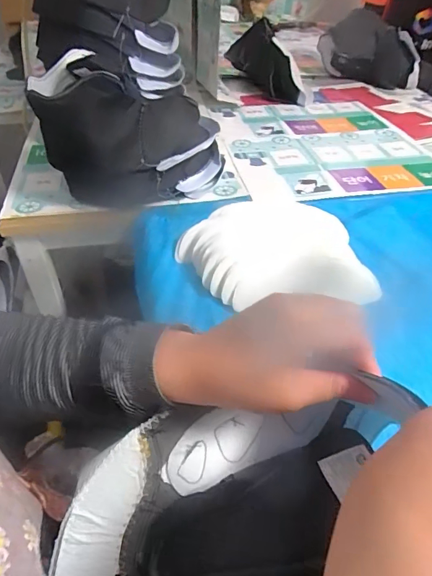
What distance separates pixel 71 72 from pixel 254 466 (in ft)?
1.900

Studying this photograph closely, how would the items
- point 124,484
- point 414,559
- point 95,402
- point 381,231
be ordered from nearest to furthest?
point 414,559, point 124,484, point 95,402, point 381,231

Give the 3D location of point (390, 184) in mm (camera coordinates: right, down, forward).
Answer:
(307, -182, 744)

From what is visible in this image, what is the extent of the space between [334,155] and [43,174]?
22.05 inches

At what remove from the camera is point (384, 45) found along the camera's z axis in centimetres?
117.4

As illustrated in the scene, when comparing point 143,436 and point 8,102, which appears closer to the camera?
point 143,436

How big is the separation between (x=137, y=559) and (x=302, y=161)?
73.0cm

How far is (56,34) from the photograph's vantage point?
27.36 inches

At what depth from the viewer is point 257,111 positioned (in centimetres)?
104.1

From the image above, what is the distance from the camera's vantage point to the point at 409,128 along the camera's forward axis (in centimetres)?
100.7

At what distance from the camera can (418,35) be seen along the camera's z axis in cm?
174.0

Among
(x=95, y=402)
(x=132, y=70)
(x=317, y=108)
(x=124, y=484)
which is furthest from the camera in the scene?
(x=317, y=108)

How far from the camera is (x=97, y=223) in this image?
67.2cm

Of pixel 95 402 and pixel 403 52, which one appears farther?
pixel 403 52

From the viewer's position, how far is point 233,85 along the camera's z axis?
119.2 centimetres

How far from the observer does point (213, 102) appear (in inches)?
40.54

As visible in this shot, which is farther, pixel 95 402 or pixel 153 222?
pixel 153 222

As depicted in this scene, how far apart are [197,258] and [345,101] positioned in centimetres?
80.9

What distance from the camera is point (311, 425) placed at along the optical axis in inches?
13.36

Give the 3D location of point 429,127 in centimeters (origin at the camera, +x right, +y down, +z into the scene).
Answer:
(50.1, -37.6, 99.4)

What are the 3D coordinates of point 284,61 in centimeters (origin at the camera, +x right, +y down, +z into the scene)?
(16.8, -55.8, 103.9)

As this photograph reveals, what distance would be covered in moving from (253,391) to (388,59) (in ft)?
4.108

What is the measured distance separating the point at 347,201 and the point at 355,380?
49.3 cm
